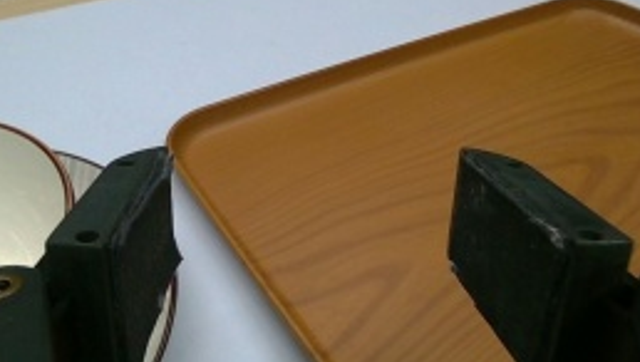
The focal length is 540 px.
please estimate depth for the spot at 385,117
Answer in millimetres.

About 319mm

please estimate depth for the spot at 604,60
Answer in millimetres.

About 389mm

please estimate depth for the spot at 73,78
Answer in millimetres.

About 337mm

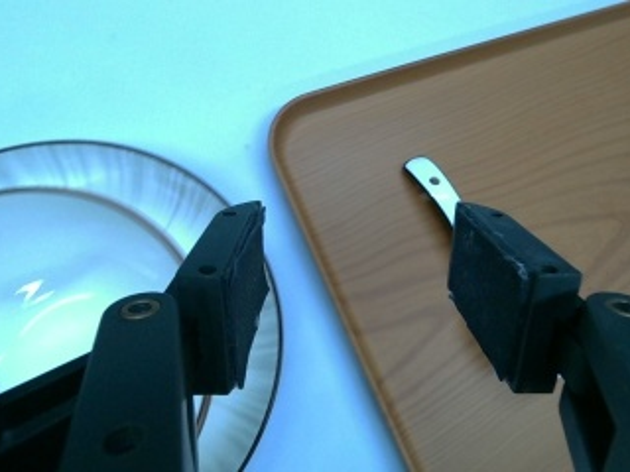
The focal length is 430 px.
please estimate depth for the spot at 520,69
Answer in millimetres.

About 280mm

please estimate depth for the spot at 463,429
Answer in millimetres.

About 209mm

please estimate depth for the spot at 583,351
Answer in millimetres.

About 68mm

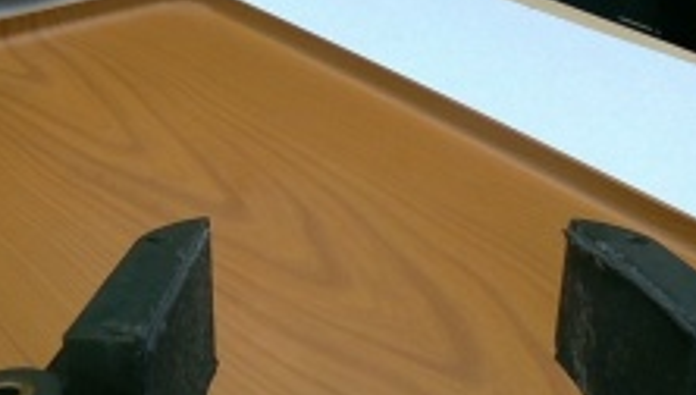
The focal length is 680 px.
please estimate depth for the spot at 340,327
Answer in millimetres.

About 229mm

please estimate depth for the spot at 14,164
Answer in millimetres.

About 277mm

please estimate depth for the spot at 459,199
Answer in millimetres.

About 301mm

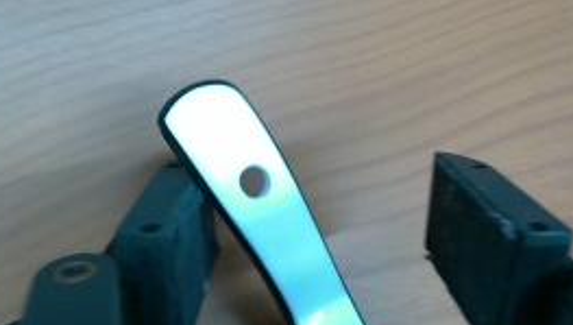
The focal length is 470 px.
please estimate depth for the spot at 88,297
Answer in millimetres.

About 62mm

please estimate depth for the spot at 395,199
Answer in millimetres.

About 130mm

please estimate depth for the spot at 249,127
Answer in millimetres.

About 82mm

